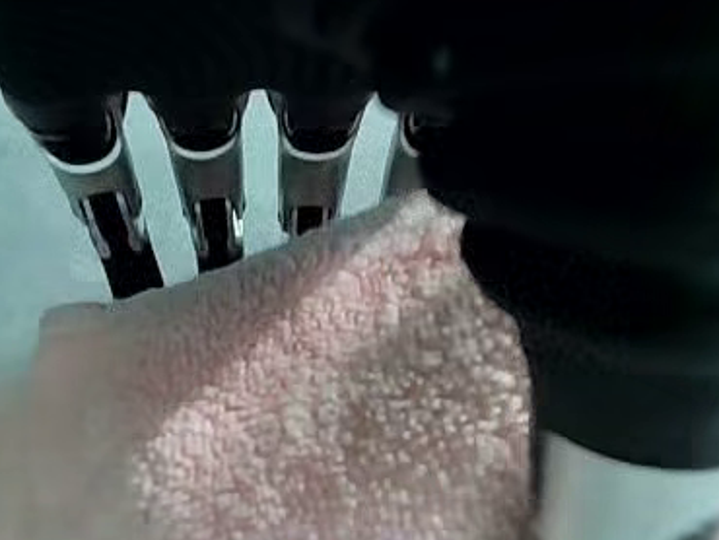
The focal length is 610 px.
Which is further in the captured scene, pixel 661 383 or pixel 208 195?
pixel 208 195

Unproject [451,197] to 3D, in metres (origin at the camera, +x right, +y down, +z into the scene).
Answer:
(0.009, -0.007, 0.068)

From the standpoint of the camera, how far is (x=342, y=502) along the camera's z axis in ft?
0.355

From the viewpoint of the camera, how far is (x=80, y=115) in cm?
10.2

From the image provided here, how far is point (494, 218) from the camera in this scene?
2.51 inches

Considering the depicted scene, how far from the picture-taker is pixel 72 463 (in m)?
0.132

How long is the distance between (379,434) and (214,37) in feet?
0.230

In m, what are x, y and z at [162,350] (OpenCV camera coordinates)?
(-0.042, 0.017, 0.124)

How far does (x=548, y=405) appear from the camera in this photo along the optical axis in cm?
7.9

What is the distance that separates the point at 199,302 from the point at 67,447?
52mm

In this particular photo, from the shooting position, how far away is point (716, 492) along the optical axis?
0.078 metres

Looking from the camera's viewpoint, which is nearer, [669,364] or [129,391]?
[669,364]

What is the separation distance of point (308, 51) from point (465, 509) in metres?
0.079

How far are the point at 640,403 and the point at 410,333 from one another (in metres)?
0.048

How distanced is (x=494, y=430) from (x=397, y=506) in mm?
22

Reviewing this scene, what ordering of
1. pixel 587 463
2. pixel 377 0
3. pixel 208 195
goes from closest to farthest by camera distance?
1. pixel 377 0
2. pixel 587 463
3. pixel 208 195

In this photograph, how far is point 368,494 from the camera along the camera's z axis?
108 millimetres

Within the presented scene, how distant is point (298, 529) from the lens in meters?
0.108

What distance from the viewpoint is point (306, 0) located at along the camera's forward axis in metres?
0.060

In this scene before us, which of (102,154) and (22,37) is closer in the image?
(22,37)

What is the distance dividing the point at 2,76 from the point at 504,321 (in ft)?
0.281

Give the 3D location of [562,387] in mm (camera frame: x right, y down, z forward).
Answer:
(23, 14, 74)

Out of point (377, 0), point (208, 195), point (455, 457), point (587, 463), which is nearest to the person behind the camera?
point (377, 0)
